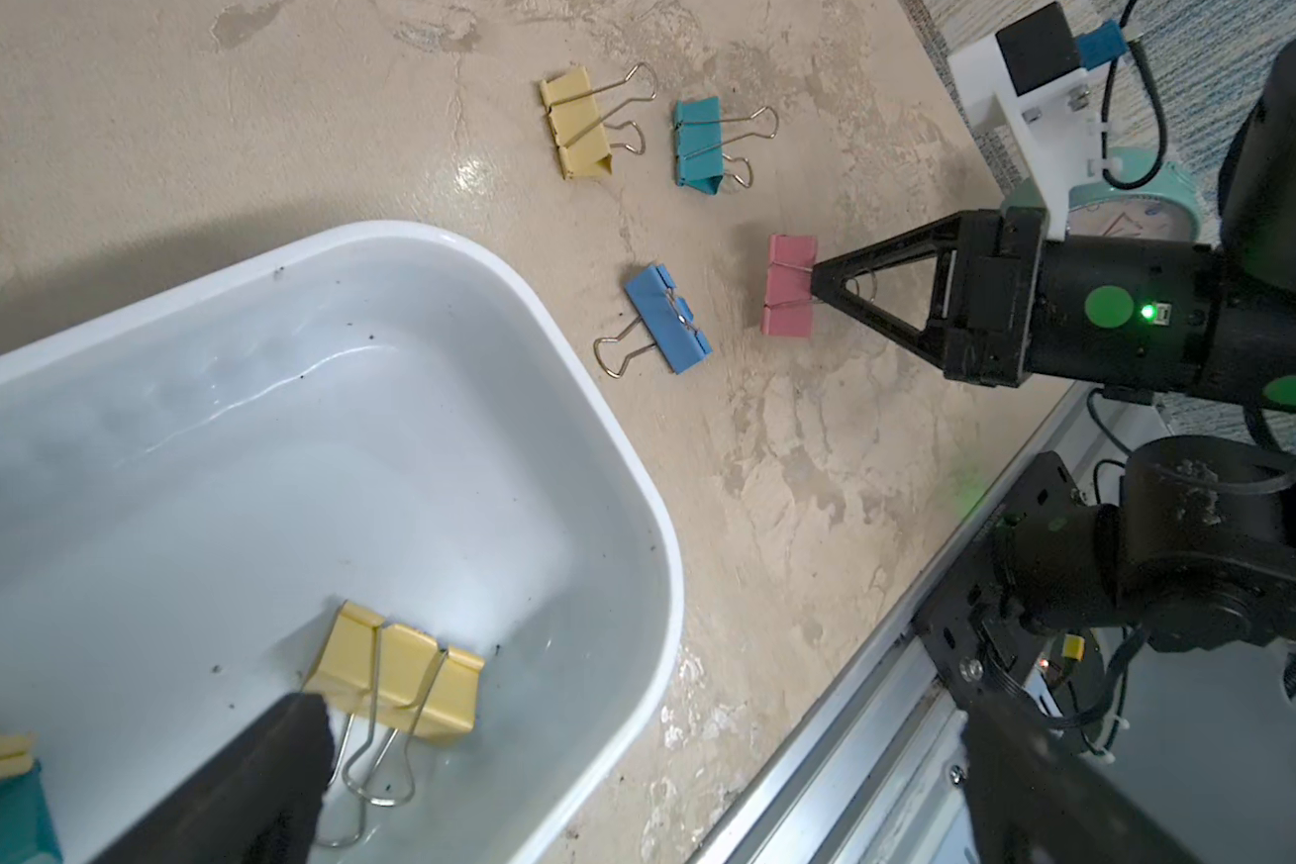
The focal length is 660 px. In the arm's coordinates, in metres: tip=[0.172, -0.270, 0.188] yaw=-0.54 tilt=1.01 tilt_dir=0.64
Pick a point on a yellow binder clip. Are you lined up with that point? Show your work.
Yellow binder clip: at (404, 678)
Going straight down, the gripper lands at: (417, 699)
Offset right in the picture ≈ -0.004 m
Offset up in the picture ≈ 0.005 m
Picture right, in the arm's axes = (cos(yaw), sin(yaw)) = (cos(-0.54), sin(-0.54)) = (0.858, -0.514)
Picture up, in the arm's axes = (-sin(yaw), cos(yaw)) = (0.514, 0.858)
Move = offset right × picture right + offset up × picture up = -0.004 × (0.858, -0.514) + 0.005 × (0.514, 0.858) = (-0.001, 0.006) m
Target = tip + move = (0.172, -0.270) + (-0.001, 0.006) = (0.171, -0.264) m
Length of the move = √((-0.001)² + 0.006²) = 0.006 m
Lined up (within 0.02 m)? 0.006 < 0.02, so yes
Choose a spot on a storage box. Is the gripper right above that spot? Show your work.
Storage box: at (198, 442)
Going straight down, the gripper lands at: (417, 699)
Offset right in the picture ≈ -0.075 m
Offset up in the picture ≈ 0.069 m
Picture right, in the arm's axes = (cos(yaw), sin(yaw)) = (cos(-0.54), sin(-0.54)) = (0.858, -0.514)
Picture up, in the arm's axes = (-sin(yaw), cos(yaw)) = (0.514, 0.858)
Move = offset right × picture right + offset up × picture up = -0.075 × (0.858, -0.514) + 0.069 × (0.514, 0.858) = (-0.029, 0.098) m
Target = tip + move = (0.172, -0.270) + (-0.029, 0.098) = (0.143, -0.172) m
Length of the move = √((-0.029)² + 0.098²) = 0.102 m
Lined up (within 0.02 m)? 0.102 ≥ 0.02, so no
